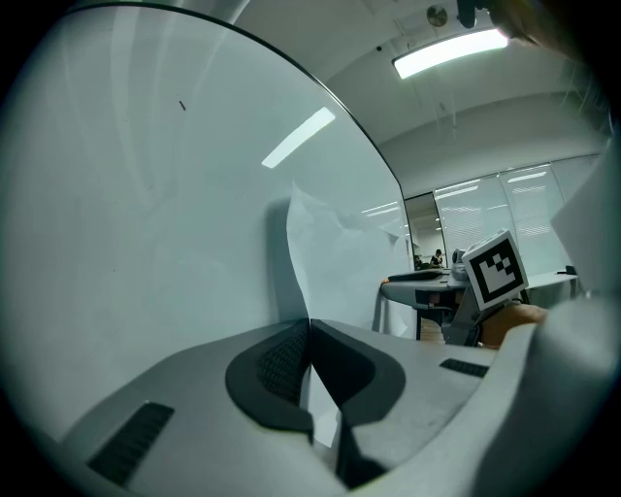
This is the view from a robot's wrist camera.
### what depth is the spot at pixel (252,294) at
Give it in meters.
Estimated at 0.079 metres.

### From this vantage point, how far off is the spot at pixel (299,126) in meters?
I'd estimate 0.134 metres.

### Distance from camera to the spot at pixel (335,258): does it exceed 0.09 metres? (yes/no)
Yes

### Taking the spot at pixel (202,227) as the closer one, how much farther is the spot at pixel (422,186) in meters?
By about 2.030 metres.

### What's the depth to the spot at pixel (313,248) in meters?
Around 0.133 metres.

